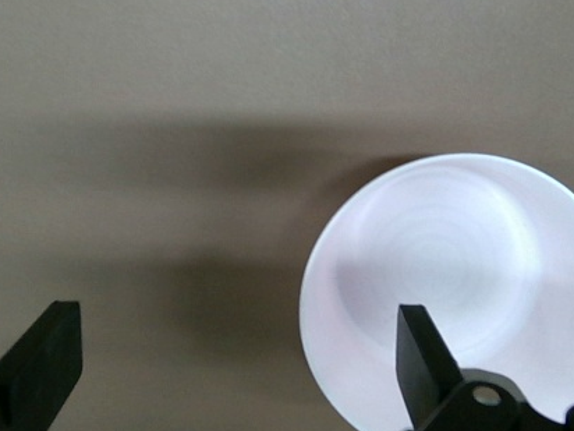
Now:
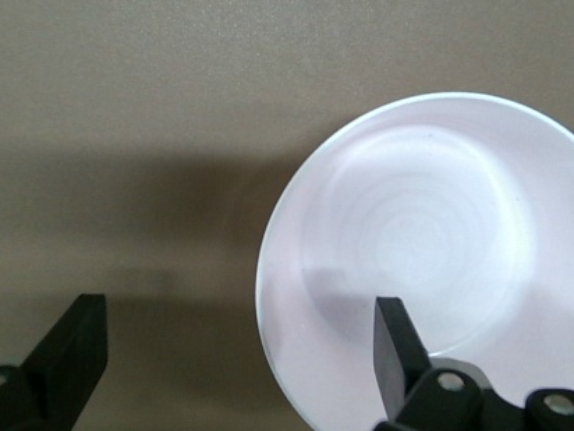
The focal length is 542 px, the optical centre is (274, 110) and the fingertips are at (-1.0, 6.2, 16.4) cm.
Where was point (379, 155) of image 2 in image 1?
[403, 191]
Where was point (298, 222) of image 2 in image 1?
[336, 248]
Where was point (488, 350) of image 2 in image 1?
[502, 350]
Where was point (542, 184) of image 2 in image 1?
[543, 216]
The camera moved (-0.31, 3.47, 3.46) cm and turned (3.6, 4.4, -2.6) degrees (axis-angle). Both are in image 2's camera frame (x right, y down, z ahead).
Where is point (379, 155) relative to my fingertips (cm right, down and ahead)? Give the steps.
Match in image 1: (403, 191)
Lens distortion: small
With the camera's turn undone = (403, 191) rotated by (-3.6, -4.4, 2.6) degrees = (356, 230)
Parallax in y = 230 - 155 = 75 px
Pixels from centre = 230 - 110 = 120 px
Depth = (focal length · move down - pixels from centre · move ahead) / parallax = (542 · 3.47 - 120 · 3.46) / 75 = (1880.74 - 415.2) / 75 = 1465.54 / 75 = 19.5 cm
Right of the camera = (x - centre x) · depth / focal length = (379 - 274) · 19.5 / 542 = 3.8 cm
Down from the camera = (y - centre y) · depth / focal length = (155 - 110) · 19.5 / 542 = 1.6 cm
Offset = (right, down, depth) - fingertips = (3.8, 1.6, 19.5) - (-1.0, 6.2, 16.4) = (4.8, -4.6, 3.1) cm
Between the fingers? no
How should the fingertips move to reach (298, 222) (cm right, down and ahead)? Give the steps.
Match in image 1: (336, 248)
Lens distortion: small
With the camera's turn undone = (336, 248) rotated by (-3.6, -4.4, 2.6) degrees = (288, 286)
Parallax in y = 286 - 222 = 64 px
Pixels from centre = 286 - 110 = 176 px
Depth = (focal length · move down - pixels from centre · move ahead) / parallax = (542 · 3.47 - 176 · 3.46) / 64 = (1880.74 - 608.96) / 64 = 1271.78 / 64 = 19.9 cm
Right of the camera = (x - centre x) · depth / focal length = (298 - 274) · 19.9 / 542 = 0.9 cm
Down from the camera = (y - centre y) · depth / focal length = (222 - 110) · 19.9 / 542 = 4.1 cm
Offset = (right, down, depth) - fingertips = (0.9, 4.1, 19.9) - (-1.0, 6.2, 16.4) = (1.9, -2.1, 3.5) cm
Between the fingers? no
